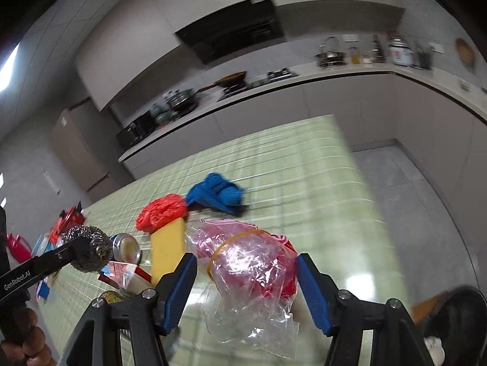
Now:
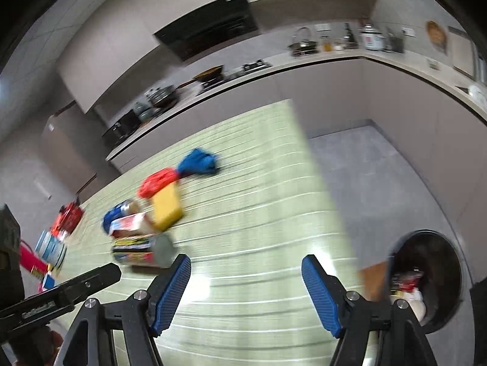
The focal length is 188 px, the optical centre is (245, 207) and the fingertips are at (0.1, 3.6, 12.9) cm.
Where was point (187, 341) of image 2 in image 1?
out of view
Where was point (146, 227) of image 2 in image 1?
[137, 285]
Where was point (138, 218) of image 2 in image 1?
[128, 272]
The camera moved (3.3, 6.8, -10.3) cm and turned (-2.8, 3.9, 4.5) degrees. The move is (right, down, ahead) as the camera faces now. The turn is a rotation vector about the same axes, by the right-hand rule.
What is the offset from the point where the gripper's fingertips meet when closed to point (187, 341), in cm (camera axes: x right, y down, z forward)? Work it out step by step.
In image 1: out of view, so can't triangulate
Depth by eye ≈ 18.0 cm
Right of the camera ≈ -7.1 cm
Down from the camera ≈ 16.4 cm
From the fingertips = (right, down, depth) − fingertips = (-7.1, 16.4, 18.0) − (0.1, 3.6, 12.9) = (-7.2, 12.8, 5.1) cm
Would closing now pinch that exact spot? no
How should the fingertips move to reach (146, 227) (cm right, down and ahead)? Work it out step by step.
In image 1: (137, 285)
Lens distortion: too large to triangulate
Depth by eye ≈ 30.1 cm
Right of the camera ≈ -17.6 cm
Down from the camera ≈ 3.6 cm
From the fingertips = (right, down, depth) − fingertips = (-17.6, 3.6, 30.1) − (0.1, 3.6, 12.9) = (-17.7, 0.0, 17.2) cm
Would closing now pinch that exact spot? no
